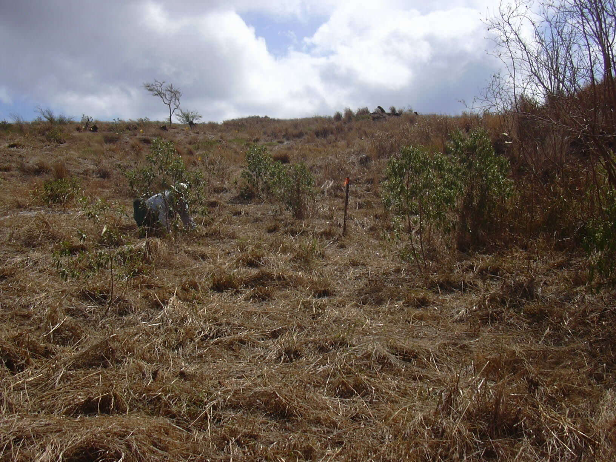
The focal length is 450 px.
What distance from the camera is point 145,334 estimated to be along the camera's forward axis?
3.31 meters

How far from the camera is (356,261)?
5117mm

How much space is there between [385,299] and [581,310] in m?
1.51

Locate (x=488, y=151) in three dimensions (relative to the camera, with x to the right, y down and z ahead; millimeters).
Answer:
(1991, -874, 4996)

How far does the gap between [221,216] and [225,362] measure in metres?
4.68

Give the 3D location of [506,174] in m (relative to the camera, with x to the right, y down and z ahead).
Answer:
(2.39, -0.68, 5.44)

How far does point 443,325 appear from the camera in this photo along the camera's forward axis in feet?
11.5

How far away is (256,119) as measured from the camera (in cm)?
2409

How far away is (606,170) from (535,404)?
2553mm

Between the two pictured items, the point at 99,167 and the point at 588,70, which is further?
the point at 99,167

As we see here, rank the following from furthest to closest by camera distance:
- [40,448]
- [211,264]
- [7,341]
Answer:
[211,264], [7,341], [40,448]

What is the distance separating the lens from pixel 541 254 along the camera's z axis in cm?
442

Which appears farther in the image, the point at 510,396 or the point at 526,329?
the point at 526,329

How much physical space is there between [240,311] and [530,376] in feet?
7.20

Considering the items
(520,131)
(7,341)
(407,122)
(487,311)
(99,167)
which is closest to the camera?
(7,341)

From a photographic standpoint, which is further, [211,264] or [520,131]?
[520,131]

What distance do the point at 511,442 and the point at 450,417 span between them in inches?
11.6

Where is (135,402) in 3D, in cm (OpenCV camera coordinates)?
(-97, 97, 255)

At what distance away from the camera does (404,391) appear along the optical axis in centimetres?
266

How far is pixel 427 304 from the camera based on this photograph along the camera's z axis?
3.93 meters

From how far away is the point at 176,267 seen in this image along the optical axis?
4770mm

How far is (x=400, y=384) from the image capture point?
272cm

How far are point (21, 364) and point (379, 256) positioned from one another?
12.0ft
